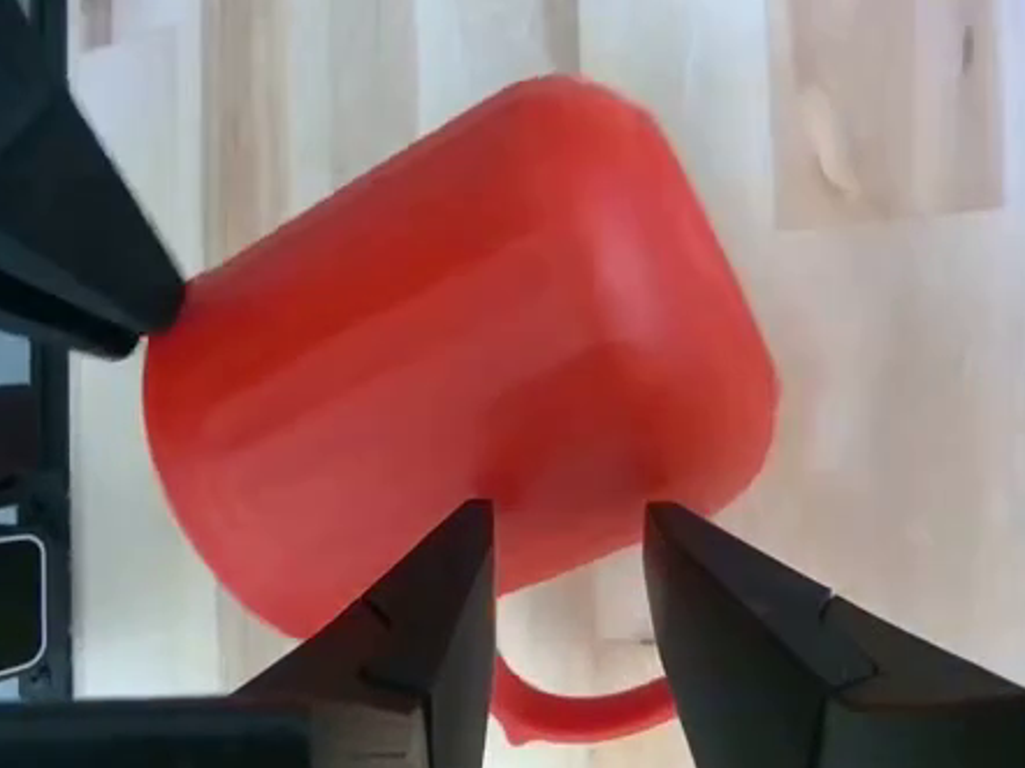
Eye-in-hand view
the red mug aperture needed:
93 mm
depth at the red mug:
103 mm
